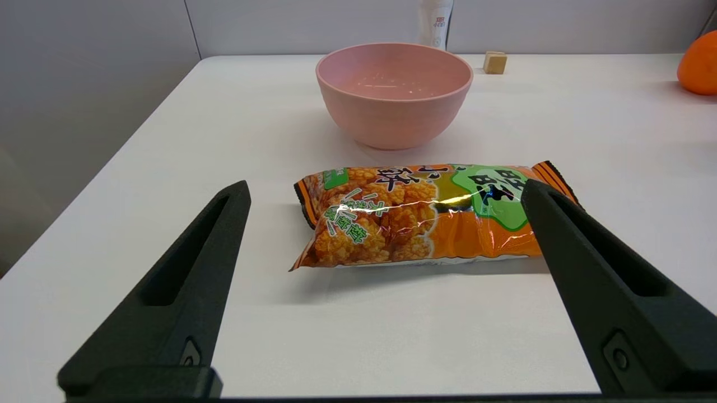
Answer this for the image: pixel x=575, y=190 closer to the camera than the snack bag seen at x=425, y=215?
Nope.
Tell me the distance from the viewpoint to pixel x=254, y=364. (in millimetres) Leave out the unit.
202
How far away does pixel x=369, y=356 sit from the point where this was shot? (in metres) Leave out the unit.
0.205
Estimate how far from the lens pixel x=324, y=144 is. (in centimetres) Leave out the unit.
38.0
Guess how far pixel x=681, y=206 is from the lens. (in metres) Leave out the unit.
0.302
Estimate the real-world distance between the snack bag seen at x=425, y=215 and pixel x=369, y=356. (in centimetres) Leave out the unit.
9.2
